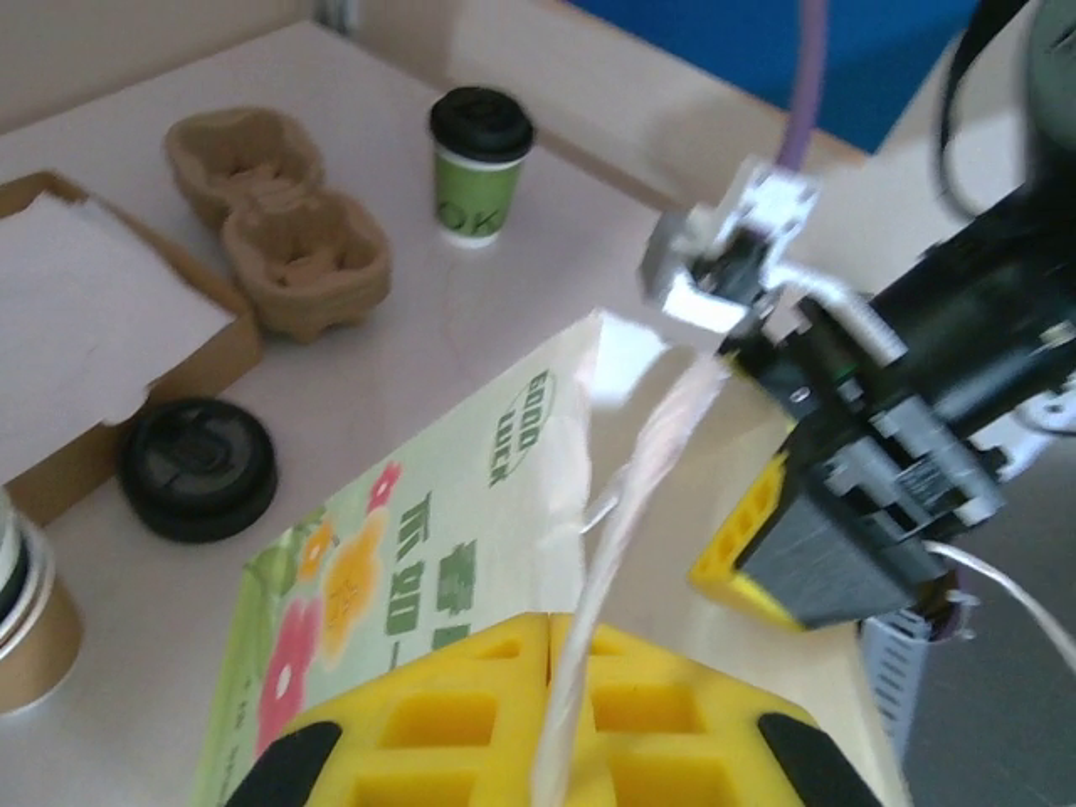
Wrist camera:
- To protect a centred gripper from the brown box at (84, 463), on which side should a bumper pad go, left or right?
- Left
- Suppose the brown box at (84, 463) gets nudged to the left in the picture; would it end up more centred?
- No
